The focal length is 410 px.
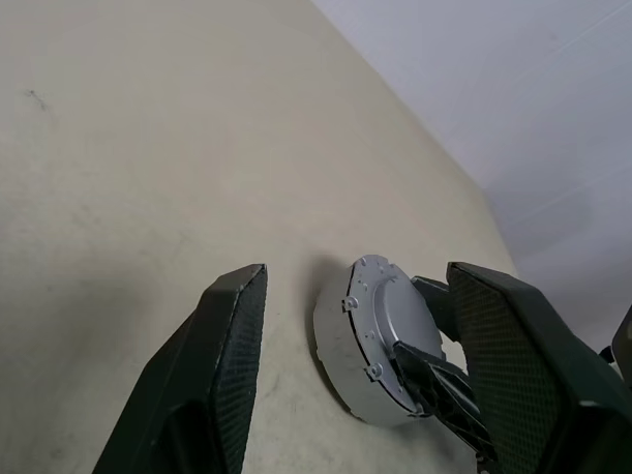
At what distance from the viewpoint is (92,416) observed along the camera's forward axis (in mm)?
113

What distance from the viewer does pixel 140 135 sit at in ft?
0.606

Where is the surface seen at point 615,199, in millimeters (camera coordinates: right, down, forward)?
(601, -76, 817)

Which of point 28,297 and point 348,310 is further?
point 348,310

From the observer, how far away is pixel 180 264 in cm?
16.5

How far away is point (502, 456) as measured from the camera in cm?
7.6

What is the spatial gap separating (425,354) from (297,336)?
6.1 cm

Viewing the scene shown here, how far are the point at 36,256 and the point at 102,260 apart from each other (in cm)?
2.0

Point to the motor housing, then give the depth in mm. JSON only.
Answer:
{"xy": [332, 352], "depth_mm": 195}

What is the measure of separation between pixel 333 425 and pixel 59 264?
0.425 ft

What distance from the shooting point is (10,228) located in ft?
0.404

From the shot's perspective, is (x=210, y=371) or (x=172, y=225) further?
(x=172, y=225)

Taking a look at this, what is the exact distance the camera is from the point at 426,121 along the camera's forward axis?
0.726m

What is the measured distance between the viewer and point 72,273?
0.131 meters

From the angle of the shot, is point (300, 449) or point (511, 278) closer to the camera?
point (511, 278)

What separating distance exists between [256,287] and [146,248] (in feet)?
0.270

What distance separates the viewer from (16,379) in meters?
0.105

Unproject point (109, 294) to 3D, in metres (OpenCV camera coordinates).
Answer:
(-0.069, 0.019, 0.136)
